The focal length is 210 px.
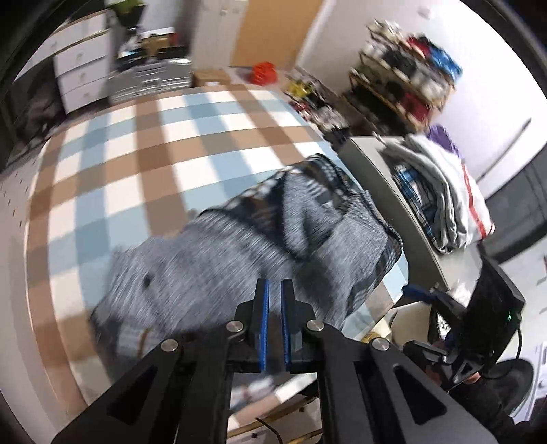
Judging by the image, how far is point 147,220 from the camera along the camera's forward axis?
24.5cm

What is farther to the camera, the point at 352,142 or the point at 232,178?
the point at 352,142

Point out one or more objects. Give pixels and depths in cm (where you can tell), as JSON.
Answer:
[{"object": "grey sweater", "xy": [239, 246]}, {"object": "checked worktop", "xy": [137, 143], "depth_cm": 29.4}]

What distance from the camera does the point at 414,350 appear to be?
135mm

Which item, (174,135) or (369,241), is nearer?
(369,241)

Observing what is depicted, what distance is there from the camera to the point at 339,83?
1.395 metres

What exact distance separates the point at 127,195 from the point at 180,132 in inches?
6.42

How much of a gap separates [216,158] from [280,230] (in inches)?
7.82

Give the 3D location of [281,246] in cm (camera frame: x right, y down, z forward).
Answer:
(0.8, 1.5, 20.0)

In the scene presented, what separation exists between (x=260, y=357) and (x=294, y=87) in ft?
5.552

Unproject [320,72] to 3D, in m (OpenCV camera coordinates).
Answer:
(0.431, -1.458, 1.486)

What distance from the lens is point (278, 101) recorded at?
47.9 centimetres

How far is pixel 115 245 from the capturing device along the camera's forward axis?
0.705 feet

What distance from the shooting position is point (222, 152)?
336mm

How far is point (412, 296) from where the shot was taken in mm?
225

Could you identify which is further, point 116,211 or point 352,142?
point 352,142

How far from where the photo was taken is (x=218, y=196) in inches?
11.57

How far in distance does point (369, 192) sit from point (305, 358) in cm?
42.3
